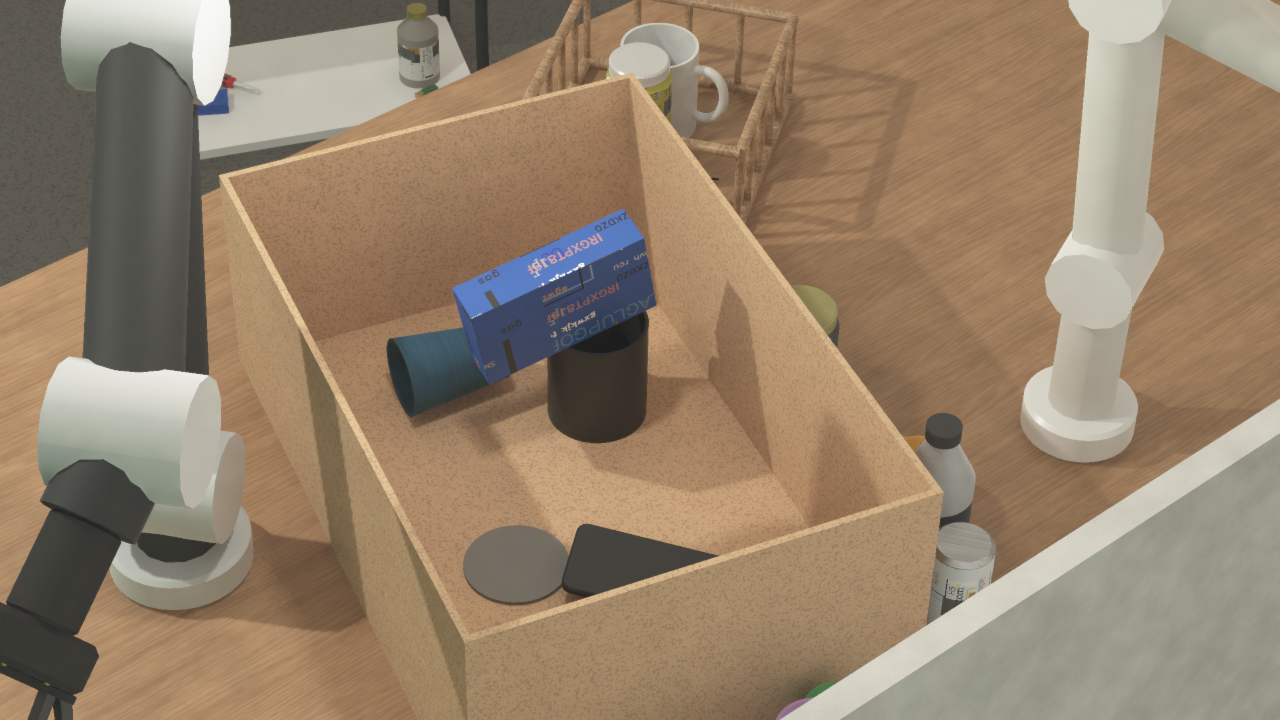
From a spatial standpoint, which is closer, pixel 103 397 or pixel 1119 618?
pixel 1119 618

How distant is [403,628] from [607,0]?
2.355 m

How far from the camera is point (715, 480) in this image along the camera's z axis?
7.847ft

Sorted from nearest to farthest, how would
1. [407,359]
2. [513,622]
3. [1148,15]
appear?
[513,622]
[1148,15]
[407,359]

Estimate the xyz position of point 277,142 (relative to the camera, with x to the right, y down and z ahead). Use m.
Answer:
(-0.550, -0.330, 4.040)

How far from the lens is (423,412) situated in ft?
8.042

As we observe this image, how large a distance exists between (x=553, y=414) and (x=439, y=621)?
45.2 centimetres

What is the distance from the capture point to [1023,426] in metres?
2.444

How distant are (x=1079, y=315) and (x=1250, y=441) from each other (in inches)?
28.82

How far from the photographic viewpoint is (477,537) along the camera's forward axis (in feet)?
7.657

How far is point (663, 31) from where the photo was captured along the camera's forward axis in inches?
108.45

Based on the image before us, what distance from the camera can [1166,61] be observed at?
9.472ft

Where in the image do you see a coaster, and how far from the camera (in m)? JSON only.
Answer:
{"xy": [515, 565], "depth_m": 2.304}

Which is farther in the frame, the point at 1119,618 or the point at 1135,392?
the point at 1135,392

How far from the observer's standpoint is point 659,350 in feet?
8.268

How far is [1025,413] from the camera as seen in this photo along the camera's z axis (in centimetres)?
243.3

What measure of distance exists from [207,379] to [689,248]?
68.6 cm

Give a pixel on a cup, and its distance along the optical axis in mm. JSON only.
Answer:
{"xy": [432, 369], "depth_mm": 2405}

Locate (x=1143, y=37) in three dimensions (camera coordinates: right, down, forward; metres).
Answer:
(0.399, -0.256, 2.114)
